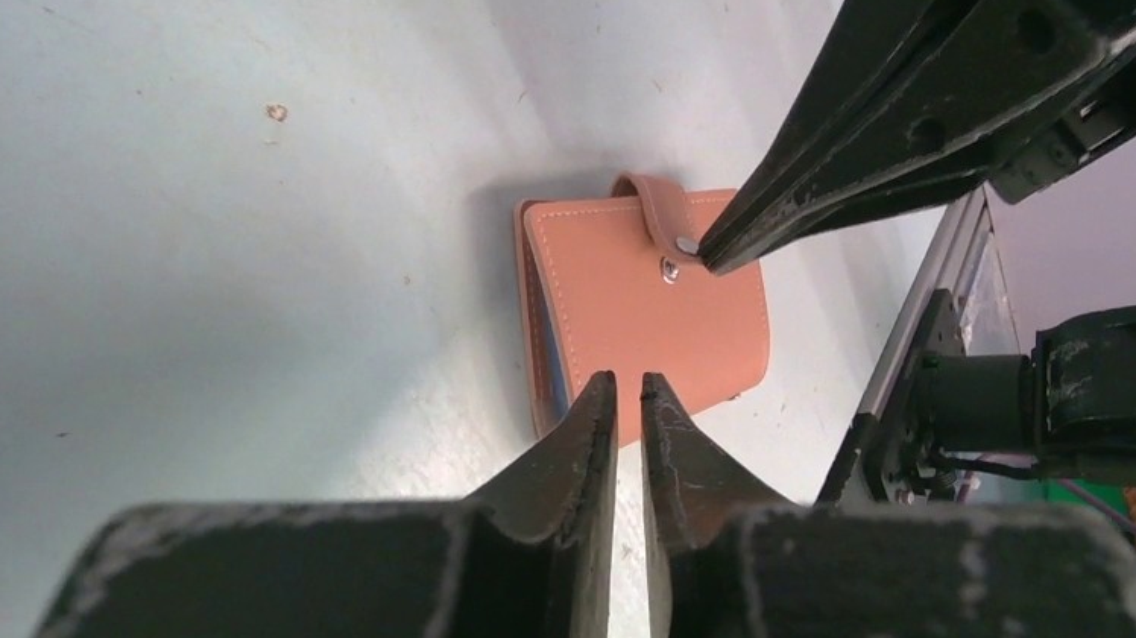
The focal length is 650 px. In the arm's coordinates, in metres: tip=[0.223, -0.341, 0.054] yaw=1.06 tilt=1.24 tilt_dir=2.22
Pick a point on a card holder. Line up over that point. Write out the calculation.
Card holder: pixel (629, 313)
Spot straight below the gripper: (495, 393)
Error right in the image ≈ 0.032 m
Error up in the image ≈ 0.023 m
Image right, in the arm's axes = (cos(yaw), sin(yaw)) = (cos(1.06), sin(1.06)) = (0.489, 0.872)
Image up, in the arm's axes = (-sin(yaw), cos(yaw)) = (-0.872, 0.489)
Move = error right · image right + error up · image up = 0.032 · (0.489, 0.872) + 0.023 · (-0.872, 0.489) = (-0.004, 0.039) m
New position = tip + move = (0.223, -0.341) + (-0.004, 0.039) = (0.219, -0.302) m
Distance to move = √((-0.004)² + 0.039²) = 0.039 m
Lined up before the move (within 0.02 m)? 0.039 ≥ 0.02, so no
